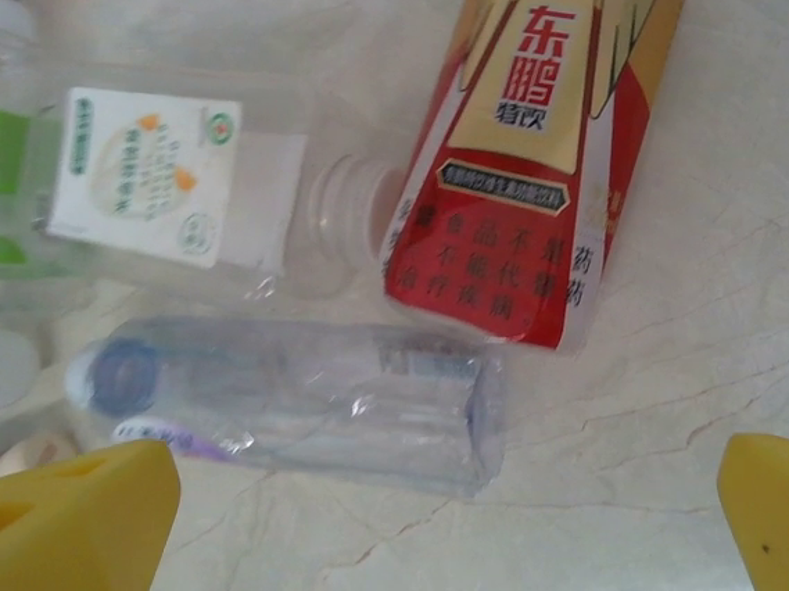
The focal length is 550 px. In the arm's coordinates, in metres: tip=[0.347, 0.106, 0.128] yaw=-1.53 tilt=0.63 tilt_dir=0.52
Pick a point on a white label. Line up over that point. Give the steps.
White label: at (146, 161)
Where the gripper would land: (545, 381)
Error right in the picture: about -0.141 m
Error up in the picture: about 0.085 m
Picture right, in the arm's axes = (cos(yaw), sin(yaw)) = (cos(-1.53), sin(-1.53)) = (0.041, -0.999)
Picture up, in the arm's axes = (-sin(yaw), cos(yaw)) = (0.999, 0.041)
Move = error right * picture right + error up * picture up = -0.141 * (0.041, -0.999) + 0.085 * (0.999, 0.041) = (0.079, 0.144) m
Target = tip + move = (0.347, 0.106) + (0.079, 0.144) = (0.426, 0.250) m
Length of the move = sqrt(0.079^2 + 0.144^2) = 0.164 m
Lined up before the move (within 0.02 m)? 0.164 >= 0.02, so no
